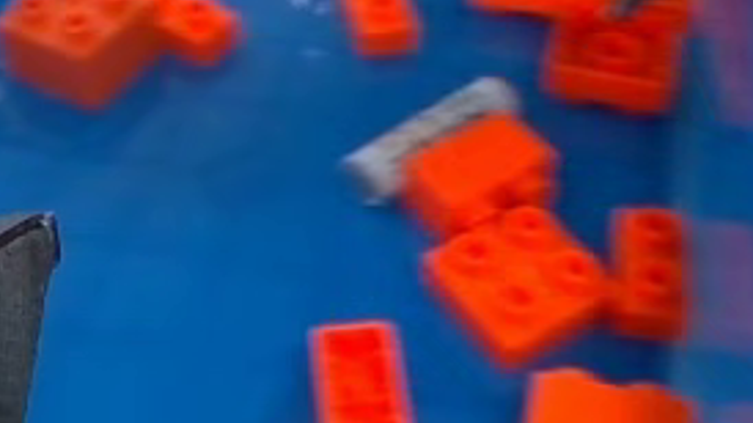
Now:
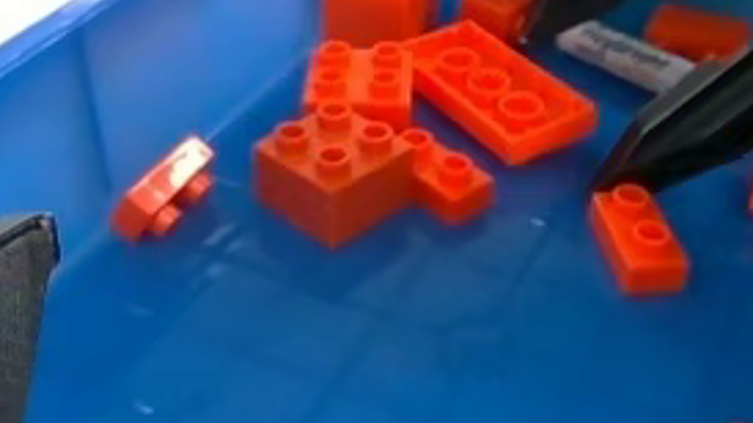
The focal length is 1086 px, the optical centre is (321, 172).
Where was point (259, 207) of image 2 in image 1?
[14, 82]
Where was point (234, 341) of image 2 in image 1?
hidden
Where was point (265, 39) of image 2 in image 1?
out of view
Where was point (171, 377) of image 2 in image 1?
out of view
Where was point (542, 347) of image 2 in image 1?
[304, 165]
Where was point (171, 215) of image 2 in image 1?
out of view
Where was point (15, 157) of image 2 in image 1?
out of view
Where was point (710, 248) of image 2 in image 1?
[441, 46]
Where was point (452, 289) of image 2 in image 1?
[213, 127]
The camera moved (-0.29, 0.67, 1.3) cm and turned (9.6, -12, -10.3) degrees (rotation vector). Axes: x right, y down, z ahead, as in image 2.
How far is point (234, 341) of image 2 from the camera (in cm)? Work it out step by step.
Same point in image 1: hidden, so can't triangulate
Depth ≈ 25.1 cm
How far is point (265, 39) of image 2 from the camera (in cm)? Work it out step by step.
Same point in image 1: out of view, so can't triangulate
Depth ≈ 33.4 cm
